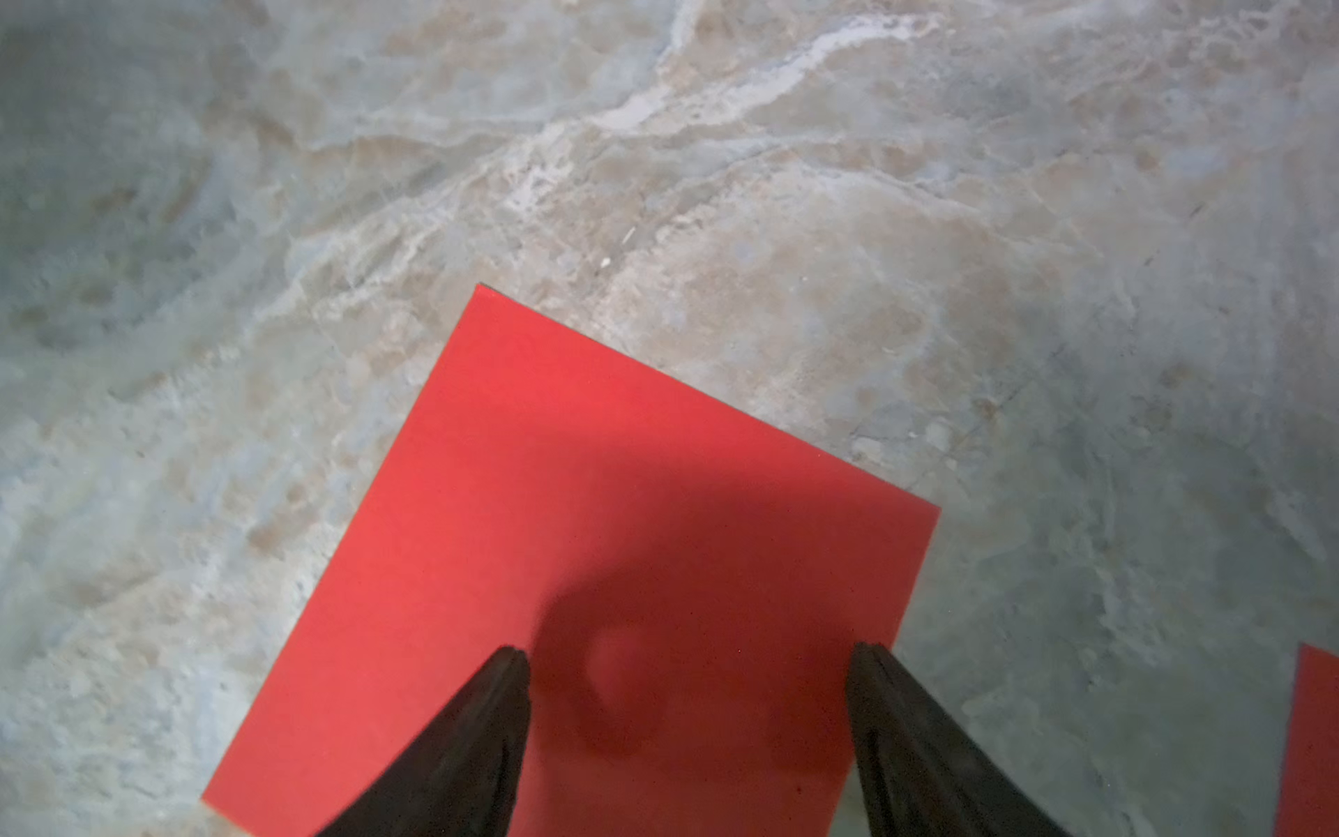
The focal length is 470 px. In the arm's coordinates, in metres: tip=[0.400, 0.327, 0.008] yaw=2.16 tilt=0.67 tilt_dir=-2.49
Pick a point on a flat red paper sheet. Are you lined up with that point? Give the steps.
Flat red paper sheet: pixel (581, 472)
Where the gripper would land if lowered straight down: (685, 672)
Offset right in the image: about -0.025 m
Offset up in the image: about 0.040 m
Image right, in the arm's axes = (cos(yaw), sin(yaw)) = (cos(2.16), sin(2.16)) = (-0.556, 0.831)
Image up, in the arm's axes = (-sin(yaw), cos(yaw)) = (-0.831, -0.556)
Move = offset right * image right + offset up * image up = -0.025 * (-0.556, 0.831) + 0.040 * (-0.831, -0.556) = (-0.019, -0.043) m
Goal = tip + move = (0.400, 0.327) + (-0.019, -0.043) = (0.381, 0.284) m
Length of the move = sqrt((-0.019)^2 + (-0.043)^2) = 0.047 m
Lined up (within 0.02 m)? 0.047 >= 0.02, so no
